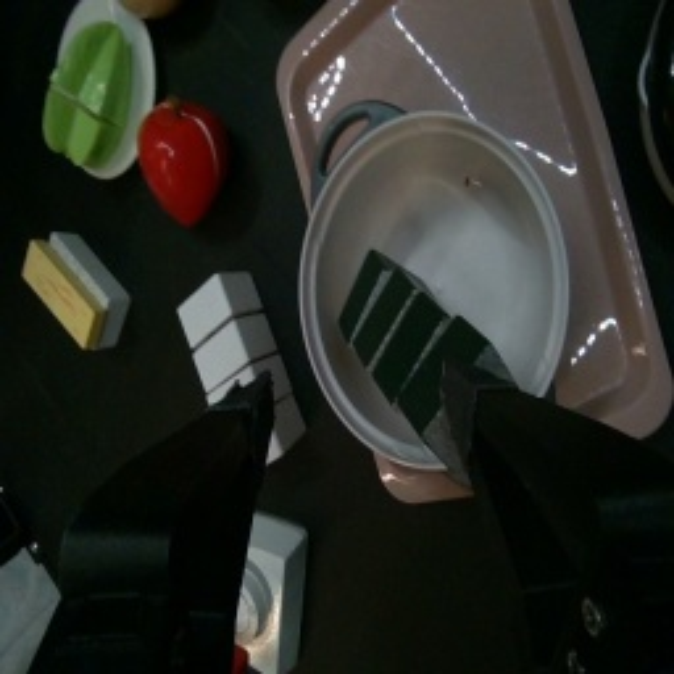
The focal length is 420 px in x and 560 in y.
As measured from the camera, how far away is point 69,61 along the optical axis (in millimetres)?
298

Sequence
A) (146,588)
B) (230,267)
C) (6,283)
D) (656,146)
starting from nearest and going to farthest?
(146,588)
(656,146)
(230,267)
(6,283)

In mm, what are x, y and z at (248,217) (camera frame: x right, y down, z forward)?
(-62, -61, 285)

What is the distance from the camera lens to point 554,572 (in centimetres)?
10.3

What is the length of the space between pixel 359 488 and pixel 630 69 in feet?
0.728

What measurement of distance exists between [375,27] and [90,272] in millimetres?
255

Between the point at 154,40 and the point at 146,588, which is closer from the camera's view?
the point at 146,588

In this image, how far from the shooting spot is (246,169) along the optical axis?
28.4 cm

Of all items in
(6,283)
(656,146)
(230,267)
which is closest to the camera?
(656,146)

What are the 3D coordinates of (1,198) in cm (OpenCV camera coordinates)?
(-32.5, -9.8, 39.4)

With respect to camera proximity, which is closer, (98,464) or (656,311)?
(656,311)

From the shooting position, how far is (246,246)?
287 millimetres

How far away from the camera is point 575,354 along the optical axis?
21.2 cm

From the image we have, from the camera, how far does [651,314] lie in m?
0.190

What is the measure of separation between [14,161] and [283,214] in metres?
0.295

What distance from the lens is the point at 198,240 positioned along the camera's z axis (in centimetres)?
30.3

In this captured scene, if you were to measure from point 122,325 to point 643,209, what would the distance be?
0.357m

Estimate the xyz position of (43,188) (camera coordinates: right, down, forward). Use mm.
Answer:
(-267, -99, 369)

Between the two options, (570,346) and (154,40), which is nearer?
(570,346)

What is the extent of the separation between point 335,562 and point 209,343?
13.5 centimetres

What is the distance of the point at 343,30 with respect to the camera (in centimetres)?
24.6

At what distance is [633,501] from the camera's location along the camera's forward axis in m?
0.072

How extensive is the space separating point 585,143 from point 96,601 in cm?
23.1
